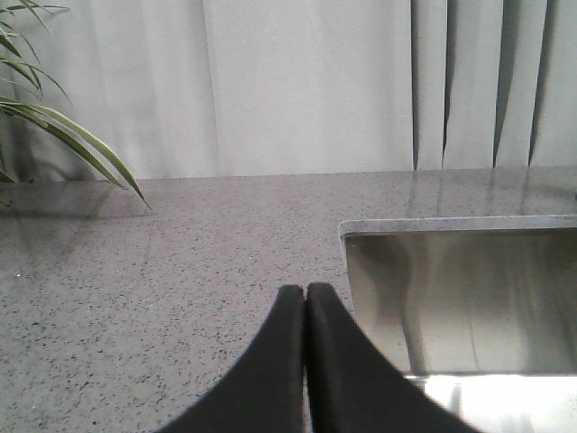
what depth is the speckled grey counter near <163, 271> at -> 40.1 cm
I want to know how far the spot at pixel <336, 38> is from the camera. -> 59.3 cm
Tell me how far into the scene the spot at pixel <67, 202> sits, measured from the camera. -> 58.5 cm
